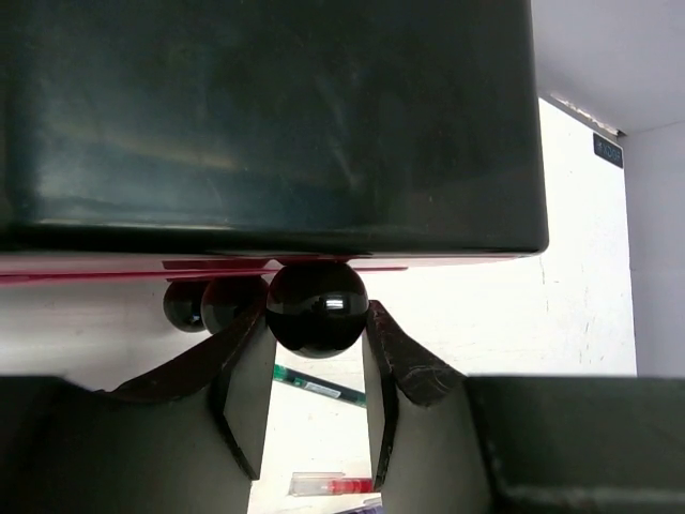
* **depth at point (72, 138):** 67 mm.
* **camera distance point (397, 346) minus point (120, 57):** 26 mm.
* **point (381, 307) range from camera:** 134 mm.
* **point (667, 394) distance to camera:** 33 mm.
